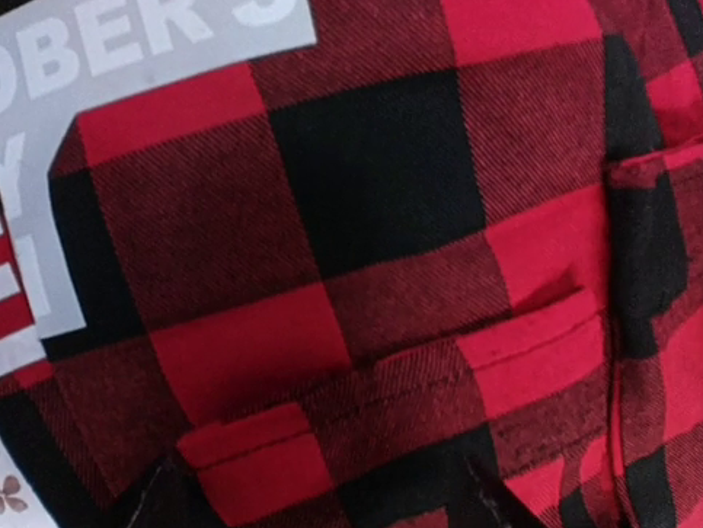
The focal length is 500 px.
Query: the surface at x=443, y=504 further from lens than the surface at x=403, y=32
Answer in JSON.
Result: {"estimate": true}
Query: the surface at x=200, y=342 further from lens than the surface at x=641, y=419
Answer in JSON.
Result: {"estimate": false}
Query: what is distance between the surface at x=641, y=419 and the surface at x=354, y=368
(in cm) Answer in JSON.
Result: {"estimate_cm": 8.8}
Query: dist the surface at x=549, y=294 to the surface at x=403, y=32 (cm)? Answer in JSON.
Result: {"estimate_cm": 6.9}
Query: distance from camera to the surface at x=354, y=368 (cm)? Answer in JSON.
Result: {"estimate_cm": 10.7}
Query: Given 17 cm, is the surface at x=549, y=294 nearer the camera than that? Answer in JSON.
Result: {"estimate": true}
